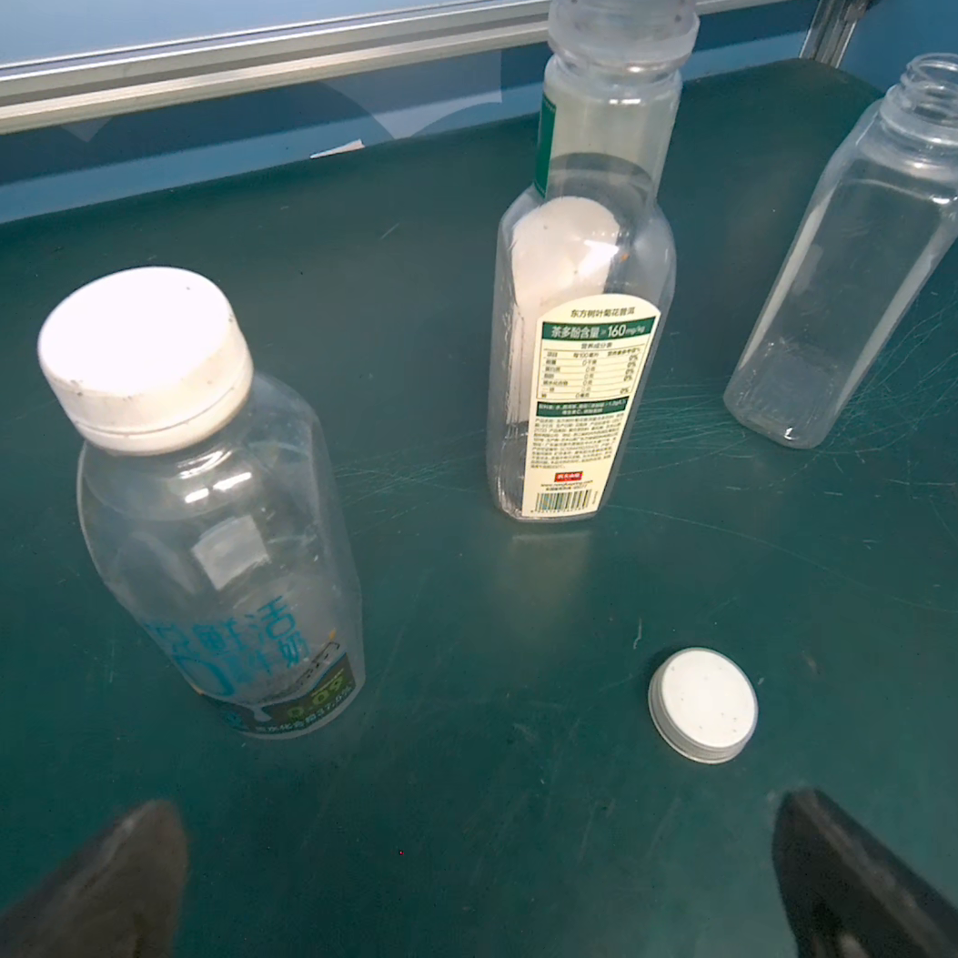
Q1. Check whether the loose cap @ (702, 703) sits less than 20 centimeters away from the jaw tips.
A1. yes

